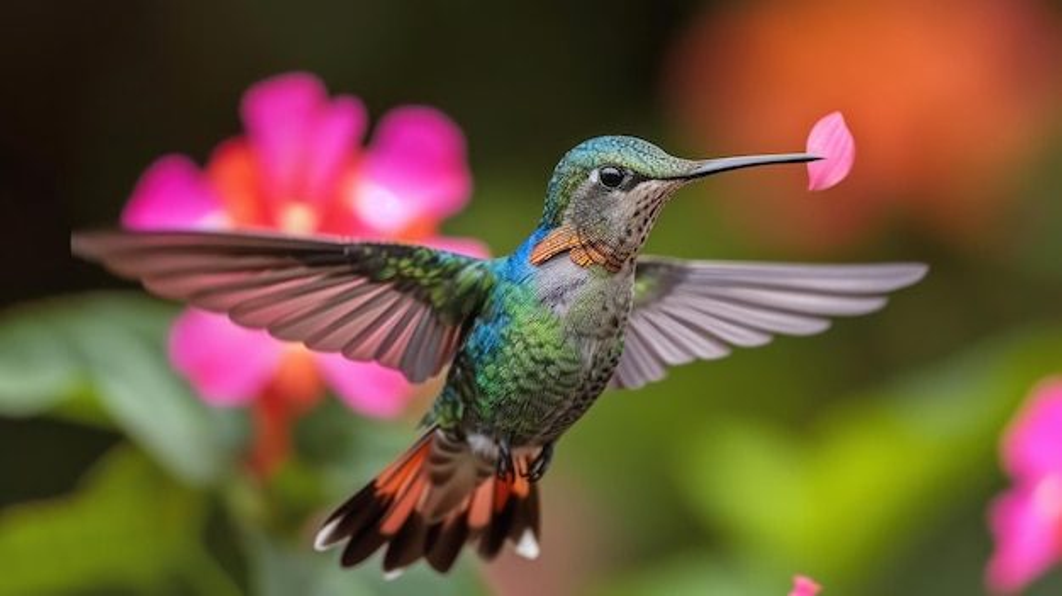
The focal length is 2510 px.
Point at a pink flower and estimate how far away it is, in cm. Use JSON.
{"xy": [306, 199], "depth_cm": 39.4}
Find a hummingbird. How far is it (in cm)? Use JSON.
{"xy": [499, 333], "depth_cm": 28.3}
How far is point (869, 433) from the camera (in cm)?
47.0
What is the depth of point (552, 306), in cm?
27.4
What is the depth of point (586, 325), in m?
0.272
